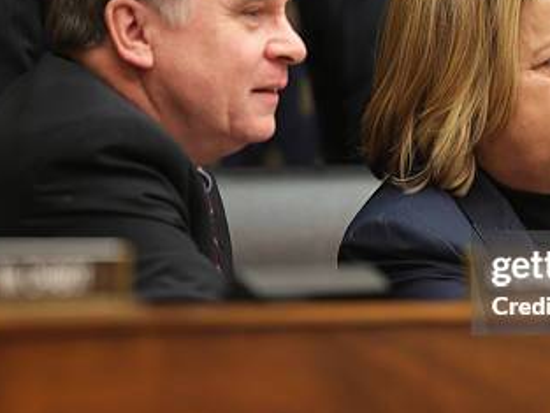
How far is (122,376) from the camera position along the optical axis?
2.57m

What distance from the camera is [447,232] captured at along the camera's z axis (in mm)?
3887

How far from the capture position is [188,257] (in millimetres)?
3286

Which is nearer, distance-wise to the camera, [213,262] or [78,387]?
[78,387]

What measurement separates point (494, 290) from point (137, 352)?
0.33 m

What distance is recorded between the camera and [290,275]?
2.75 meters

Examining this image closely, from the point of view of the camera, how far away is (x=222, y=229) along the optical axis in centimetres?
427

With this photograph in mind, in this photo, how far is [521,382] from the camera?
8.98ft

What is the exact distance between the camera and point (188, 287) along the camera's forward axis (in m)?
3.11

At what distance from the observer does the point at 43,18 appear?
15.9ft

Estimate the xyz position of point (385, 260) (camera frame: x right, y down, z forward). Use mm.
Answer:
(118, 58, 3933)

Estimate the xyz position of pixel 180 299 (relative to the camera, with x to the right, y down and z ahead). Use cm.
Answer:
(-8, 7, 295)

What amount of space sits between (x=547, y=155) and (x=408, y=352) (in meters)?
1.33

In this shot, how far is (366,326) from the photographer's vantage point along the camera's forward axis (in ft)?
8.76

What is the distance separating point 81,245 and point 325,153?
3.38 m

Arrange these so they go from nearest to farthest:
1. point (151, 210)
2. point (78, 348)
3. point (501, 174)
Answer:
1. point (78, 348)
2. point (151, 210)
3. point (501, 174)

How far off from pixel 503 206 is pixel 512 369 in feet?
4.30

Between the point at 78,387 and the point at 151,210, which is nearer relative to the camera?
the point at 78,387

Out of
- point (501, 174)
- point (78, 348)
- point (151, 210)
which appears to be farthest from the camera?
point (501, 174)

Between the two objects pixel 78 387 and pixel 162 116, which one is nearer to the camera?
pixel 78 387

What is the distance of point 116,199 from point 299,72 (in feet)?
15.0

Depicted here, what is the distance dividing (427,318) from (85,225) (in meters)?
0.76

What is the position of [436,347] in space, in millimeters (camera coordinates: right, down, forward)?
(119, 103, 2706)
